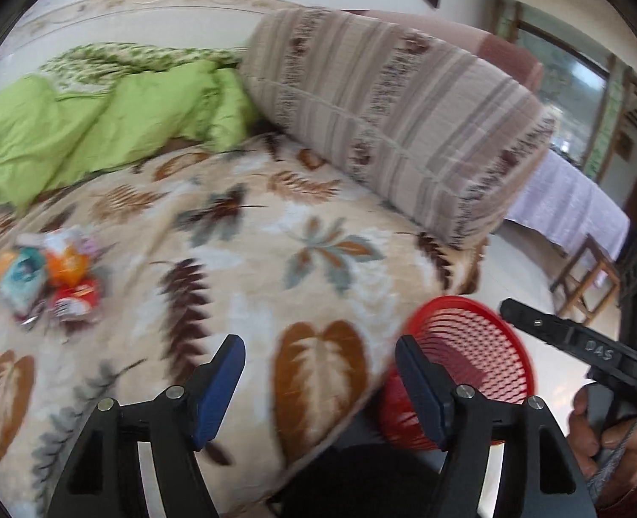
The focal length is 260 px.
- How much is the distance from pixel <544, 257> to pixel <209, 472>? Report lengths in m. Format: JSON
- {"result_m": 2.359}
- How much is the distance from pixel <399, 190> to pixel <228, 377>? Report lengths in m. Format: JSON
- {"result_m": 0.440}
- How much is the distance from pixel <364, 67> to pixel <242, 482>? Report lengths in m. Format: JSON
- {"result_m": 0.627}
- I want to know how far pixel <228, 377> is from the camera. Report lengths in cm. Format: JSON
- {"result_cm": 9.5}
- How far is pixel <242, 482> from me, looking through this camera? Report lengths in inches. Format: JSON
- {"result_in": 5.8}
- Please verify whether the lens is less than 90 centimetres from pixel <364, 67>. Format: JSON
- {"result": true}
